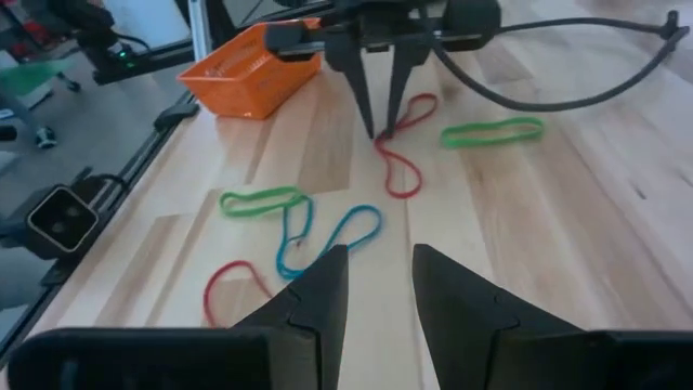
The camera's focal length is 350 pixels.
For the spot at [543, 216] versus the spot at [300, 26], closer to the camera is the spot at [543, 216].
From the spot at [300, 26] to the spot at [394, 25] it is 7.5 centimeters.
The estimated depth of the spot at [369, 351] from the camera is 18.0 centimeters.
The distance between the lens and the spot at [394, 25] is 27.1 centimeters.
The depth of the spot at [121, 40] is 64.8 centimeters.
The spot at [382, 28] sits 27.1 centimeters from the camera.
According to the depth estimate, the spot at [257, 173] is 32.1 centimeters from the camera.
